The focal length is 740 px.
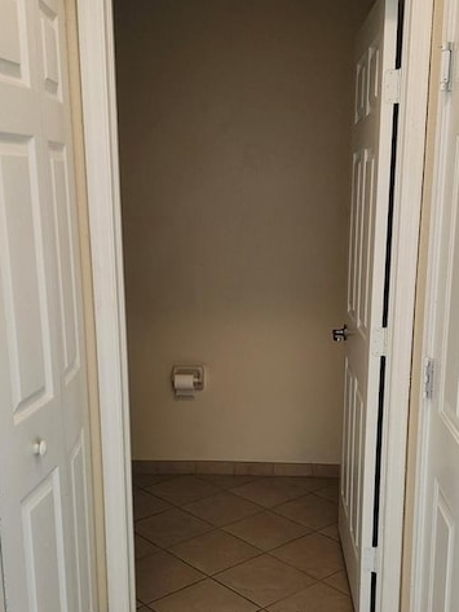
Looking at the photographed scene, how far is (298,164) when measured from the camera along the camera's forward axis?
3.72m

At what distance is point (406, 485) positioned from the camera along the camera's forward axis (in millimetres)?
2231

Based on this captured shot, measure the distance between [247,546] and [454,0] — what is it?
2.29 meters

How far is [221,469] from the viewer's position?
4008 mm

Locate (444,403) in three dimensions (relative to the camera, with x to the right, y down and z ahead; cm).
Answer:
(53, 24, 180)

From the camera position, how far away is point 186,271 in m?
3.85

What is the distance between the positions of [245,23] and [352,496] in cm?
227

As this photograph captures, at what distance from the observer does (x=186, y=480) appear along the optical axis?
3929 mm

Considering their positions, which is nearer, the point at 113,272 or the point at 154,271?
the point at 113,272

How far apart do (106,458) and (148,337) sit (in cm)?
164

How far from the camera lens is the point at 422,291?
2.11 metres

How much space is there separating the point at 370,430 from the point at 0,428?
1.28 metres

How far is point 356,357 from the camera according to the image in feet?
8.92

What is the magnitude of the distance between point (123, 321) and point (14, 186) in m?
0.76

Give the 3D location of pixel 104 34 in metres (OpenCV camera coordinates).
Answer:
(-0.35, -0.75, 2.15)

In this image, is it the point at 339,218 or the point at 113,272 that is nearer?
the point at 113,272

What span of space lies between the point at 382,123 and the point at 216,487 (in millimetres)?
2253

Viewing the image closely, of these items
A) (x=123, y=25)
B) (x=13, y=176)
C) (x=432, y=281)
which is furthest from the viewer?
(x=123, y=25)

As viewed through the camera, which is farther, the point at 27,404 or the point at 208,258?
the point at 208,258

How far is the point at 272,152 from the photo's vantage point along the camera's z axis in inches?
147

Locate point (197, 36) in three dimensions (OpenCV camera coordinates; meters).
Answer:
(-0.15, -1.27, 3.68)

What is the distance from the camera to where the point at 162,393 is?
395cm

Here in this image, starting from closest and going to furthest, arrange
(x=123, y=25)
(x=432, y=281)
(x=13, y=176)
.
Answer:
(x=13, y=176), (x=432, y=281), (x=123, y=25)
